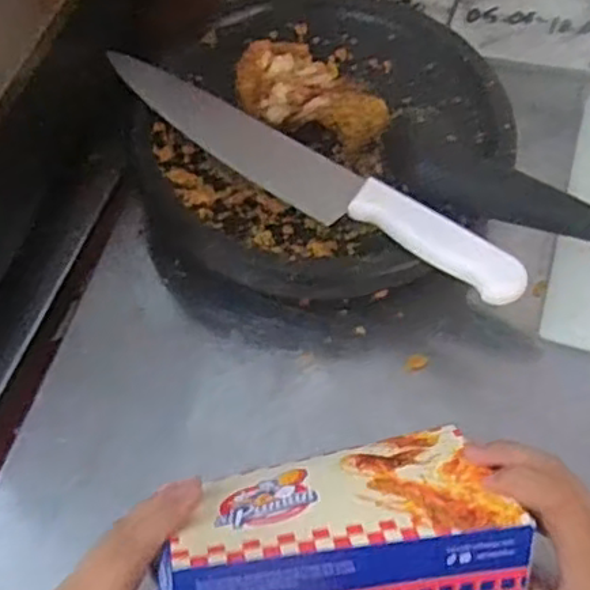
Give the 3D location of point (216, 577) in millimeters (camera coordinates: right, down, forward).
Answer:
(-35, 127, 353)

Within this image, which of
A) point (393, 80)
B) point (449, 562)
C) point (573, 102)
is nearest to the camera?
point (449, 562)

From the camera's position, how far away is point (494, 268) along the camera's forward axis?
50.7cm

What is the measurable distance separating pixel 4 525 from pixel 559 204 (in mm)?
415

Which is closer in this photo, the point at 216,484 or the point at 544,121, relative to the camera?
the point at 216,484

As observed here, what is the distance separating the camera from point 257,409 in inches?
21.32

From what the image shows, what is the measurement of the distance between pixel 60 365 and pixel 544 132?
18.56 inches

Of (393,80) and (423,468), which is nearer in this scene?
(423,468)

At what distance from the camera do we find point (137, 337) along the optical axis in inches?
22.33

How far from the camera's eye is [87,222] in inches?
24.35

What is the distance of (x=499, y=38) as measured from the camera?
27.59 inches

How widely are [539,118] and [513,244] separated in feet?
0.611

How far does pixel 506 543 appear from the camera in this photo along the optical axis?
14.95 inches

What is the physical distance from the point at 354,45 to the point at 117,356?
1.035ft

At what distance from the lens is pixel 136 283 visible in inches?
23.10

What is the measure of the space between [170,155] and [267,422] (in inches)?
8.34

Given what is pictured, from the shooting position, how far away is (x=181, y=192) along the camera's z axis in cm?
56.7

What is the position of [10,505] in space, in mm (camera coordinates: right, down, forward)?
(-182, 134, 506)

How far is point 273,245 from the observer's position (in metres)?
0.549

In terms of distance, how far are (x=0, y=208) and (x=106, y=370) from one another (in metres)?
0.132

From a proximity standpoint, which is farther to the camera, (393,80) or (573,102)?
(573,102)

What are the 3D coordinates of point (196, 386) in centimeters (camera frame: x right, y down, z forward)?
(-6.9, 6.4, 55.1)

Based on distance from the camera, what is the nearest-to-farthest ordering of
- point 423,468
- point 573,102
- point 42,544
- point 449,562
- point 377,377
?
point 449,562, point 423,468, point 42,544, point 377,377, point 573,102
